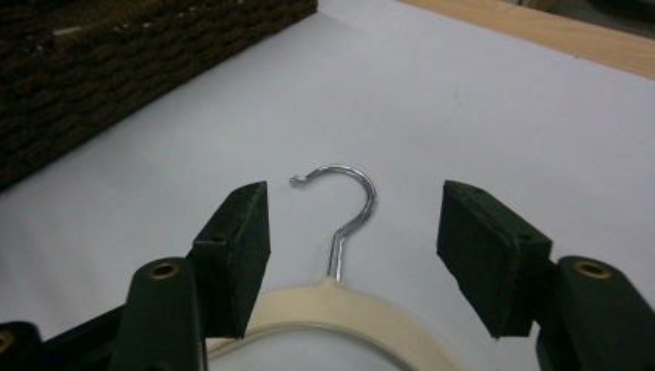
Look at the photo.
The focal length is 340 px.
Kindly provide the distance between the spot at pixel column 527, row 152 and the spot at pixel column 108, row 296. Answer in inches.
10 inches
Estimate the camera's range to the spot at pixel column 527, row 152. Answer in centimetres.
21 centimetres
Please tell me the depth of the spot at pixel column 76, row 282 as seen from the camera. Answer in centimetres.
19 centimetres
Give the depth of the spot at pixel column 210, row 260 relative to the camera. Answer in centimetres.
7 centimetres
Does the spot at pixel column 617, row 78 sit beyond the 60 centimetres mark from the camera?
no
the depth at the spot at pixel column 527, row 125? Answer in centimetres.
23 centimetres
